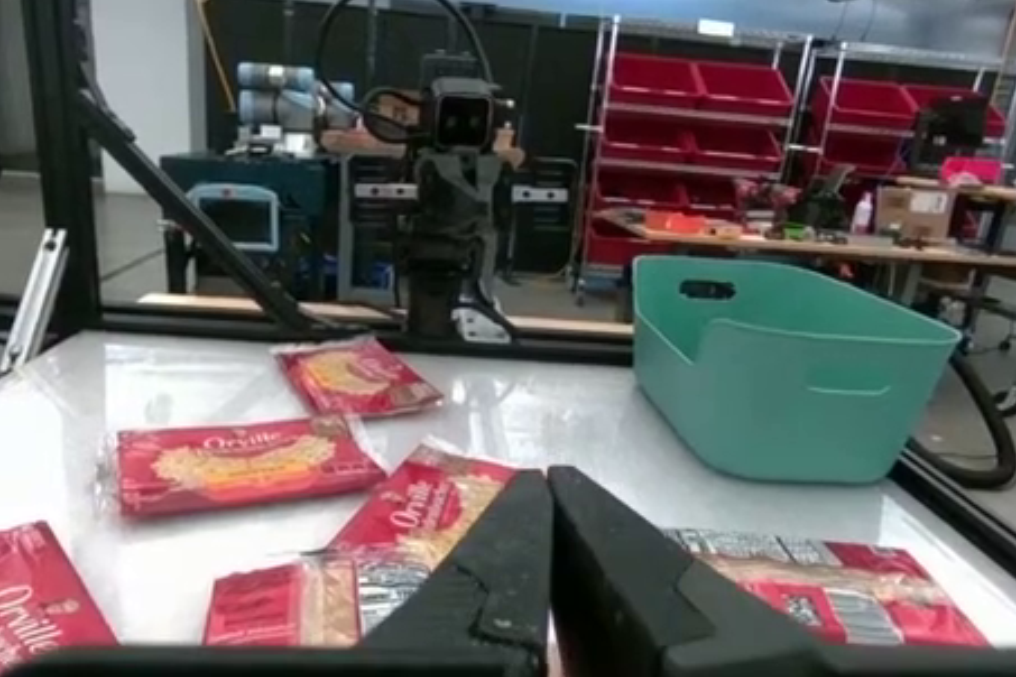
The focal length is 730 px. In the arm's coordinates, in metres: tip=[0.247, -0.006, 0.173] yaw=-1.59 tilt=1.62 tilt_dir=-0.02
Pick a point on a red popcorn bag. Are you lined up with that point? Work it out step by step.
Red popcorn bag: at (209, 467)
Spot straight below the gripper: below the picture
Offset right in the picture ≈ -0.161 m
Offset up in the picture ≈ 0.316 m
Picture right, in the arm's axes = (cos(yaw), sin(yaw)) = (cos(-1.59), sin(-1.59)) = (-0.019, -1.000)
Picture up, in the arm's axes = (-sin(yaw), cos(yaw)) = (1.000, -0.019)
Move = offset right × picture right + offset up × picture up = -0.161 × (-0.019, -1.000) + 0.316 × (1.000, -0.019) = (0.319, 0.155) m
Goal = tip + move = (0.247, -0.006) + (0.319, 0.155) = (0.566, 0.149) m
Length of the move = √(0.319² + 0.155²) = 0.355 m
Lined up (within 0.02 m)? 0.355 ≥ 0.02, so no
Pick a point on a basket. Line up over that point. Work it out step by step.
Basket: at (788, 364)
Spot straight below the gripper: below the picture
Offset right in the picture ≈ 0.212 m
Offset up in the picture ≈ 0.369 m
Picture right, in the arm's axes = (cos(yaw), sin(yaw)) = (cos(-1.59), sin(-1.59)) = (-0.019, -1.000)
Picture up, in the arm's axes = (-sin(yaw), cos(yaw)) = (1.000, -0.019)
Move = offset right × picture right + offset up × picture up = 0.212 × (-0.019, -1.000) + 0.369 × (1.000, -0.019) = (0.365, -0.219) m
Goal = tip + move = (0.247, -0.006) + (0.365, -0.219) = (0.612, -0.225) m
Length of the move = √(0.365² + (-0.219)²) = 0.426 m
Lined up before moving (within 0.02 m)? 0.426 ≥ 0.02, so no
